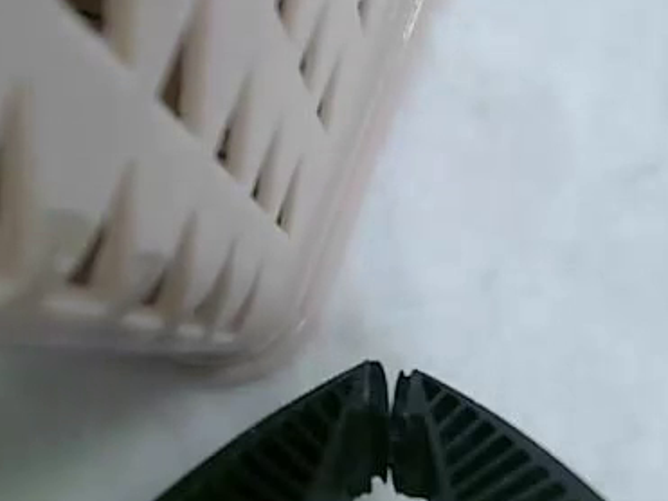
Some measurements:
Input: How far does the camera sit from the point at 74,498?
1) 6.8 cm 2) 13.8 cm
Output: 2
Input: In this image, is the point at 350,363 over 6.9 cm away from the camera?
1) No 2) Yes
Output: 2
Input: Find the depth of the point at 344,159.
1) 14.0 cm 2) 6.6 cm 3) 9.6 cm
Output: 1
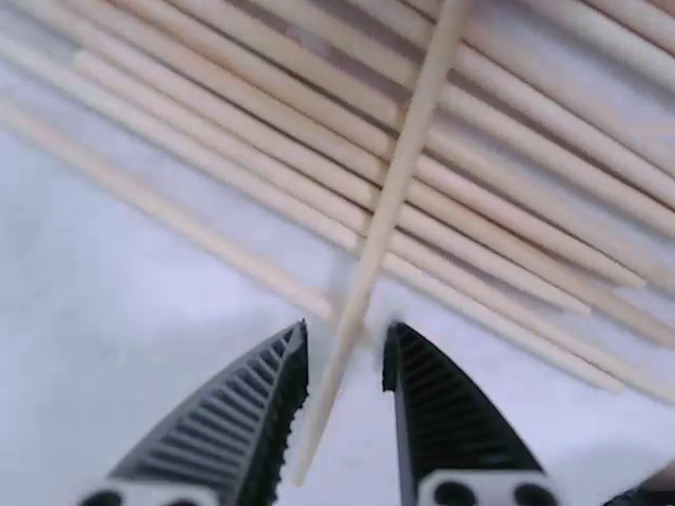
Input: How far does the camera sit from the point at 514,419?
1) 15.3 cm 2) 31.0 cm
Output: 1
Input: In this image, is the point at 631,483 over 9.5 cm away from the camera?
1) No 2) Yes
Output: 2
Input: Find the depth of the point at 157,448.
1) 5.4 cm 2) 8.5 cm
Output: 2
